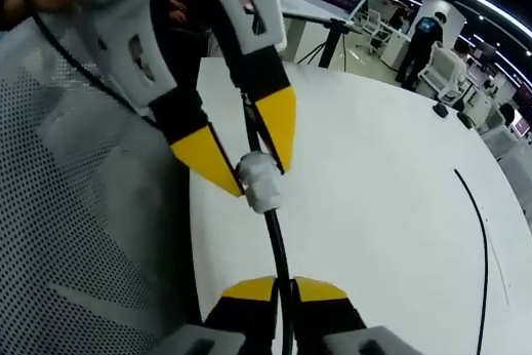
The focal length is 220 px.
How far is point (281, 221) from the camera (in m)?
0.233
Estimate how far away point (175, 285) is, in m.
0.174
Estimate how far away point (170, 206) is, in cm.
21.3
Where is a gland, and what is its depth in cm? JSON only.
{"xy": [264, 194], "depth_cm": 10.7}
